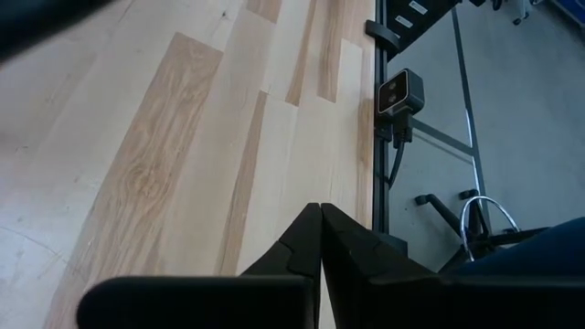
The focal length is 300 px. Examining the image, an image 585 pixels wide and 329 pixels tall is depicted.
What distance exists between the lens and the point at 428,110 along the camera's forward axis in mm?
1800

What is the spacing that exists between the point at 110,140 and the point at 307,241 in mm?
204

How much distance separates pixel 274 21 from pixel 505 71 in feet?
9.408

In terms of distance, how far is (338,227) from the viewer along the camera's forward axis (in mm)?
84

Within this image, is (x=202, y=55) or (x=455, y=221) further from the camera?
(x=455, y=221)

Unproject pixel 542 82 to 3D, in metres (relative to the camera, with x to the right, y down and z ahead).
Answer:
(2.306, -0.793, 2.725)

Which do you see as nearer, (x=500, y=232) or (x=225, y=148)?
(x=225, y=148)

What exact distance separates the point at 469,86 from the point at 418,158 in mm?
958

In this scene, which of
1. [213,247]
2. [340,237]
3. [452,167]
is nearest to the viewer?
[340,237]

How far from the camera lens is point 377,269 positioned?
0.061 m

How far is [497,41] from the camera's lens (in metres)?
2.648

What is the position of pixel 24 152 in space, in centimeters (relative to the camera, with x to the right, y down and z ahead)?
(-17.7, -1.0, 19.1)

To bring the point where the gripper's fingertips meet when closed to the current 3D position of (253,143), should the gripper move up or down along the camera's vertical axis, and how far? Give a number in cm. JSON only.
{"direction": "up", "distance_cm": 4.1}

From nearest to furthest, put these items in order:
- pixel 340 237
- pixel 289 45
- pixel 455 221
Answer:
pixel 340 237, pixel 289 45, pixel 455 221

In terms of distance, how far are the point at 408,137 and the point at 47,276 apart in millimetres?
319

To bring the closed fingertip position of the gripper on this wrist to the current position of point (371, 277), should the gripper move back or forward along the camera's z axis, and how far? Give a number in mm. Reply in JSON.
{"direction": "back", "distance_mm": 52}

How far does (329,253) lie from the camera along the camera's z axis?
0.283 feet

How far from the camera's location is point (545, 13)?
3.485 meters

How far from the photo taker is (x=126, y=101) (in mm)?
233

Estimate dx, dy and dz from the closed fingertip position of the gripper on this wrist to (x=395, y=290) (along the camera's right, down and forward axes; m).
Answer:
(0.005, 0.000, -0.064)

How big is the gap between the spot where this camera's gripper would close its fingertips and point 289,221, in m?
0.151

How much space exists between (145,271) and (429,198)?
4.906 ft

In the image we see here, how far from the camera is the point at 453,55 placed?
86.38 inches

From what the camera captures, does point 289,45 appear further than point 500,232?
No

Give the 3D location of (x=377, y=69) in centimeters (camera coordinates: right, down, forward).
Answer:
(11.3, -13.3, 40.0)

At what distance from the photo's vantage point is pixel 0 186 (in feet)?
0.588

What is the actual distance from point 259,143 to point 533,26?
13.746 ft
